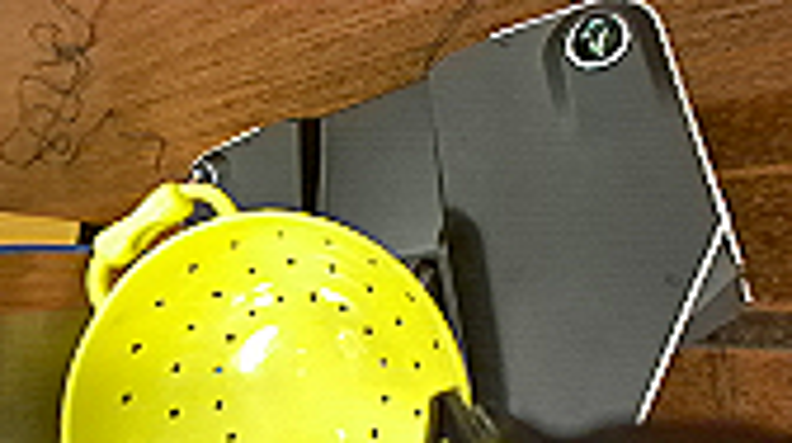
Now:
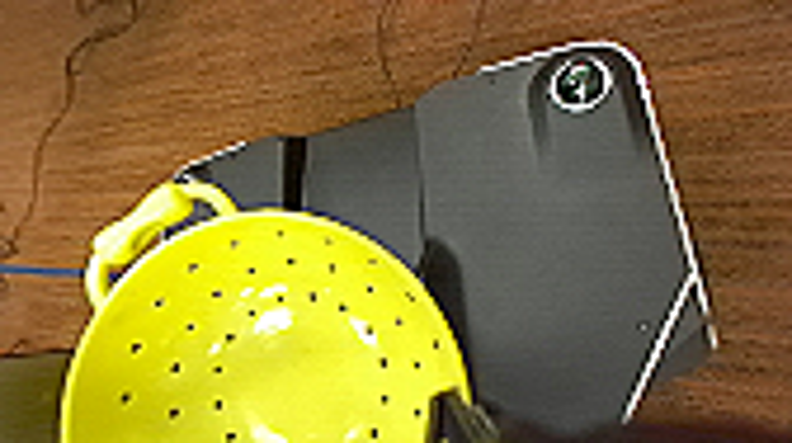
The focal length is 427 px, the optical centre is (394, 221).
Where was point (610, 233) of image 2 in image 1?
[634, 191]
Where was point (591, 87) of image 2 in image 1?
[610, 42]
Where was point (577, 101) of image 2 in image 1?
[595, 58]
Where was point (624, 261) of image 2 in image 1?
[650, 218]
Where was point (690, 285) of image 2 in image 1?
[721, 238]
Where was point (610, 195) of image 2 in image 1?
[633, 152]
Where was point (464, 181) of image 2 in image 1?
[481, 148]
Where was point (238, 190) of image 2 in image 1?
[257, 174]
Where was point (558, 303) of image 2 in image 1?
[583, 265]
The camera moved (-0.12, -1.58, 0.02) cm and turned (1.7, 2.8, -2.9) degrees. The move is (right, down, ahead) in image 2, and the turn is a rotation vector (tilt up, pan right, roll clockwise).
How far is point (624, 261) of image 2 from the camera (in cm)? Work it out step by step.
Match in image 1: (650, 218)
Lens distortion: small
Without the rotation = (650, 218) rotated by (-1.7, -2.8, 2.9) degrees = (622, 243)
Disparity in y = 243 − 261 = -18 px
Pixels from centre = 243 − 221 = 22 px
Depth = (focal length × move down − pixels from centre × move ahead) ÷ disparity = (427 × (-1.58) − 22 × 0.02) ÷ (-18) = (-674.66 − 0.44) ÷ (-18) = -675.1 ÷ (-18) = 37.5 cm
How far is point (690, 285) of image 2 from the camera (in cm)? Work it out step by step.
Match in image 1: (721, 238)
Lens distortion: small
Without the rotation = (721, 238) rotated by (-1.7, -2.8, 2.9) degrees = (688, 265)
Disparity in y = 265 − 285 = -20 px
Pixels from centre = 265 − 221 = 44 px
Depth = (focal length × move down − pixels from centre × move ahead) ÷ disparity = (427 × (-1.58) − 44 × 0.02) ÷ (-20) = (-674.66 − 0.88) ÷ (-20) = -675.54 ÷ (-20) = 33.8 cm
